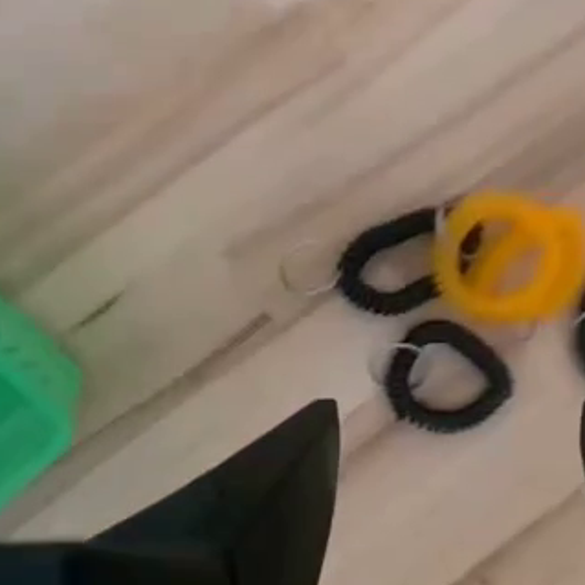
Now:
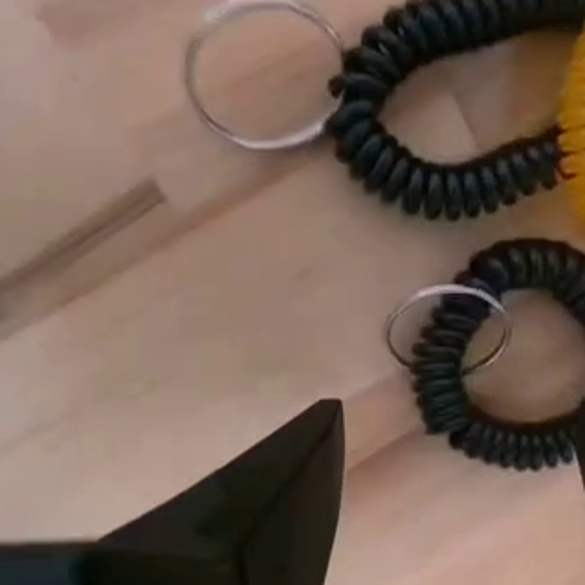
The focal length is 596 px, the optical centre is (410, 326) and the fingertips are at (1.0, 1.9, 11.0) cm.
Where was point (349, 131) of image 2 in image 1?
[346, 283]
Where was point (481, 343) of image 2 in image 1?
[417, 371]
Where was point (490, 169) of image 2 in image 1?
[408, 292]
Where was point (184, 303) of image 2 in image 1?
[281, 364]
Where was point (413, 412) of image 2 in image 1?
[389, 410]
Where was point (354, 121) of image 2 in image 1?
[348, 279]
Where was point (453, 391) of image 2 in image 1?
[407, 397]
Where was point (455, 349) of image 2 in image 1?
[405, 375]
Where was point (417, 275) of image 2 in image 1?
[383, 342]
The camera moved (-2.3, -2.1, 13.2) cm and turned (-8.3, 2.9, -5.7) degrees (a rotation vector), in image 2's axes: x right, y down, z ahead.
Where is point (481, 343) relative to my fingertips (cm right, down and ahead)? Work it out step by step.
Same point in image 1: (417, 371)
Lens distortion: small
With the camera's turn undone = (417, 371) rotated by (8.3, -2.9, 5.7) degrees = (387, 284)
Shift in x = 387 − 481 = -94 px
Pixels from centre = 387 − 410 = -23 px
Depth = (focal length × move right − pixels from centre × move ahead) ÷ shift = (596 × (-2.3) − (-23) × 13.2) ÷ (-94) = (-1370.8 − (-303.6)) ÷ (-94) = -1067.2 ÷ (-94) = 11.4 cm
Right of the camera = (x − centre x) × depth ÷ focal length = (481 − 410) × 11.4 ÷ 596 = 1.4 cm
Down from the camera = (y − centre y) × depth ÷ focal length = (343 − 326) × 11.4 ÷ 596 = 0.3 cm
Offset = (right, down, depth) − fingertips = (1.4, 0.3, 11.4) − (1.0, 1.9, 11.0) = (0.4, -1.6, 0.4) cm
Is that point where the fingertips would close? maybe
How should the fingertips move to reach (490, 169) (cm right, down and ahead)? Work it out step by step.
Same point in image 1: (408, 292)
Lens distortion: small
With the camera's turn undone = (408, 292) rotated by (8.3, -2.9, 5.7) degrees = (385, 203)
Shift in x = 385 − 490 = -105 px
Pixels from centre = 385 − 410 = -25 px
Depth = (focal length × move right − pixels from centre × move ahead) ÷ shift = (596 × (-2.3) − (-25) × 13.2) ÷ (-105) = (-1370.8 − (-330)) ÷ (-105) = -1040.8 ÷ (-105) = 9.9 cm
Right of the camera = (x − centre x) × depth ÷ focal length = (490 − 410) × 9.9 ÷ 596 = 1.3 cm
Down from the camera = (y − centre y) × depth ÷ focal length = (169 − 326) × 9.9 ÷ 596 = -2.6 cm
Offset = (right, down, depth) − fingertips = (1.3, -2.6, 9.9) − (1.0, 1.9, 11.0) = (0.3, -4.5, -1.1) cm
Is that point where the fingertips would close? no
